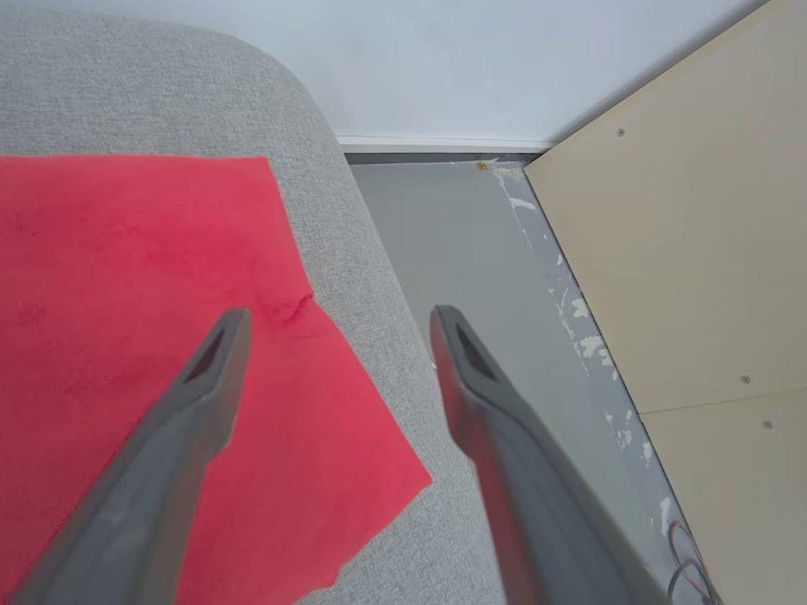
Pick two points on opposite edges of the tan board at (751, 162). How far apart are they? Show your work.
Physical size ≈ 53.9 cm
Edge pixels: (731, 29), (787, 391)
Apparent size = √((787 − 731)² + (391 − 29)²) = 366 px
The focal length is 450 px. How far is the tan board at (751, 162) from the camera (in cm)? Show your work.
Distance = focal length × physical size / apparent size = 450 × 53.9 / 366 = 66.3 cm
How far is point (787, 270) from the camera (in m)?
0.611
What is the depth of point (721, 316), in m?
0.688
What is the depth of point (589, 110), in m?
0.799
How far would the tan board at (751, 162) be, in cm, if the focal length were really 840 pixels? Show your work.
Distance = focal length × physical size / apparent size = 840 × 53.9 / 366 = 123.7 cm
